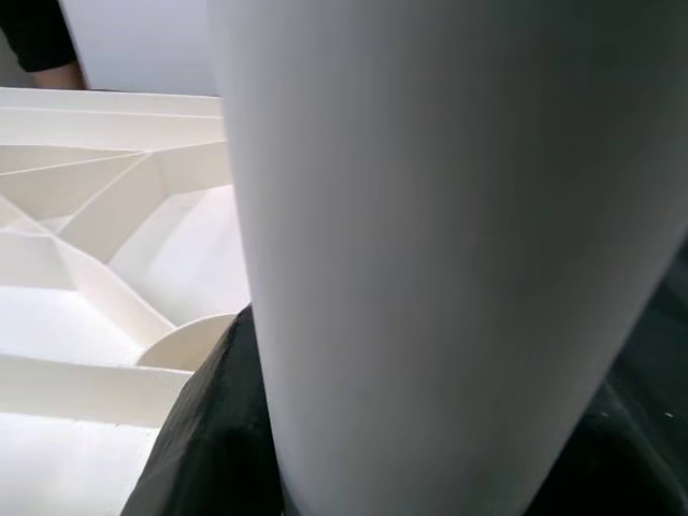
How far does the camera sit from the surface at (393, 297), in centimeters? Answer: 5.1
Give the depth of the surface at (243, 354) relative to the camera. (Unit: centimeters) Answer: 6.6
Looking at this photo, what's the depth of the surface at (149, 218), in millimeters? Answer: 274
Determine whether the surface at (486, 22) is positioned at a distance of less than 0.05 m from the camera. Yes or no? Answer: Yes
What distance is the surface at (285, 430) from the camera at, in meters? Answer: 0.058
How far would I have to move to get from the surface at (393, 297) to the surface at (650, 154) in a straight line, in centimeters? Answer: 3.1
